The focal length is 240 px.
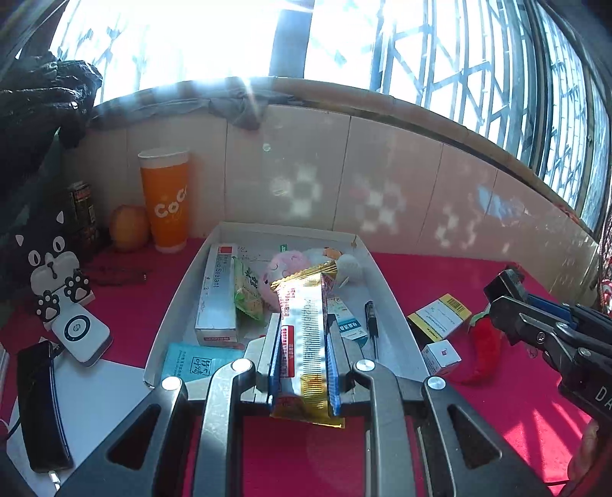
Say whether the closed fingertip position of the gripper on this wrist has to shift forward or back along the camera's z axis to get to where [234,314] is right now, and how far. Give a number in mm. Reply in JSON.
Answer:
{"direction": "forward", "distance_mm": 101}

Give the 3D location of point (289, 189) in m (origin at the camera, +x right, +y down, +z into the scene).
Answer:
(-0.023, -0.119, 0.390)

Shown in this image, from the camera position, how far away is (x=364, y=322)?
0.943ft

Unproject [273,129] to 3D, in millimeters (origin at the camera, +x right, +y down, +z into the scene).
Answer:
(-47, -207, 333)

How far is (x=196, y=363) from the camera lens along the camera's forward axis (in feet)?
0.575

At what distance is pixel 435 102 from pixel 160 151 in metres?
0.723

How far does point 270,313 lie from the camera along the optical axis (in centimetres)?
27.8

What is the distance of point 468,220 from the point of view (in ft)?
1.495

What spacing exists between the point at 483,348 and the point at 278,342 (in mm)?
287

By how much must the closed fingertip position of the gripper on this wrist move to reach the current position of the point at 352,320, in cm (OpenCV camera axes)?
(5.6, 3.4, 12.3)

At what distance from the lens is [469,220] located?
0.455 metres

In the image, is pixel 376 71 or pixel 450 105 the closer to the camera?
pixel 376 71

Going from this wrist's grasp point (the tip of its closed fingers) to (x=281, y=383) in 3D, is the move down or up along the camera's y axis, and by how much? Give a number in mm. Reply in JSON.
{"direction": "down", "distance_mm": 18}

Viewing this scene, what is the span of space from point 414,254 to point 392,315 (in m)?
0.265

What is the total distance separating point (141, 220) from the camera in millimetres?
324

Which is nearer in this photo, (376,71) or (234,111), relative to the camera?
(234,111)

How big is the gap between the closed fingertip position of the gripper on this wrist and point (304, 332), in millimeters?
28

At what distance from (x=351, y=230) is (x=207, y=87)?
14.81 inches

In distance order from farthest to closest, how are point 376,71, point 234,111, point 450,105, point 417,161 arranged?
1. point 450,105
2. point 376,71
3. point 417,161
4. point 234,111

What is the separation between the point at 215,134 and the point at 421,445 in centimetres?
41.9

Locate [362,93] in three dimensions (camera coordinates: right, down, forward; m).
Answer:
(0.106, -0.295, 0.334)

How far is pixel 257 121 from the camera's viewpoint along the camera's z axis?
308mm

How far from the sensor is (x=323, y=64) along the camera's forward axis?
397mm

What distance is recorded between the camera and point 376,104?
1.134 ft

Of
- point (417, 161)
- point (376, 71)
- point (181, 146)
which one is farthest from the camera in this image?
point (376, 71)

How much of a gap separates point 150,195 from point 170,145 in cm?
10.0

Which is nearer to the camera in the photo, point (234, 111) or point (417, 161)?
point (234, 111)
